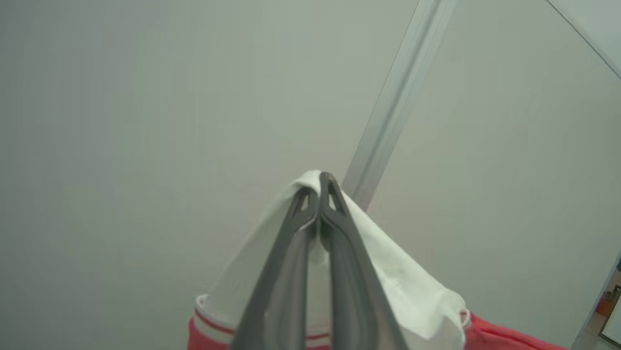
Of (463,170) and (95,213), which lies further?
(463,170)

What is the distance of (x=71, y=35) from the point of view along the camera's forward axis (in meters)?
0.29

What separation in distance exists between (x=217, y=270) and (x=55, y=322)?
0.27m

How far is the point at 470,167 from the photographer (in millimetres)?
419

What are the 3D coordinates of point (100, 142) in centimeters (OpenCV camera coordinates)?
(-29.7, -3.5, 32.2)

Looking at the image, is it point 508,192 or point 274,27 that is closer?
point 274,27

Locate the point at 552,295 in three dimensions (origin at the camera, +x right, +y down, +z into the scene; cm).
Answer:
(61.5, 32.9, 56.0)

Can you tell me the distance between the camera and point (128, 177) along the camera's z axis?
1.106 feet

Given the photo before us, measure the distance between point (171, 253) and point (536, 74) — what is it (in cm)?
69.8

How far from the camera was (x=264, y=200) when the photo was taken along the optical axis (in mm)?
388

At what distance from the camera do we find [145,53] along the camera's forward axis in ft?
1.05

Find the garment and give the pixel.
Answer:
[402, 287]

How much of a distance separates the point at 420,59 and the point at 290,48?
20.3cm

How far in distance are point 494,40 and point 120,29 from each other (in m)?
0.57

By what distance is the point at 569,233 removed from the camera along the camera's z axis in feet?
1.59

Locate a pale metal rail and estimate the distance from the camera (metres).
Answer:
(398, 96), 0.376 metres

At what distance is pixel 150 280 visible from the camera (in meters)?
0.37

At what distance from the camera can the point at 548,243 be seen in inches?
19.04

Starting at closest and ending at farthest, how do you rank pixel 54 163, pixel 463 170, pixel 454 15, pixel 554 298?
pixel 54 163
pixel 454 15
pixel 463 170
pixel 554 298
